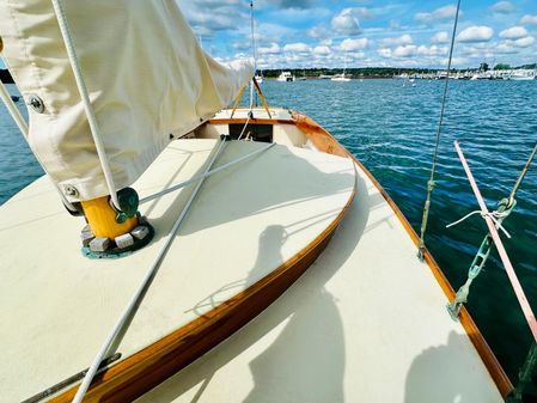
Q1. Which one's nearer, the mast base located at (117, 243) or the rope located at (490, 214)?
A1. rope

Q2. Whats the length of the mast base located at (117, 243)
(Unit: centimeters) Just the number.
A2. 21.4

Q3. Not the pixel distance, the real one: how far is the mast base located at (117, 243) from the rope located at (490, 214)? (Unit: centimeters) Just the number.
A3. 97.0

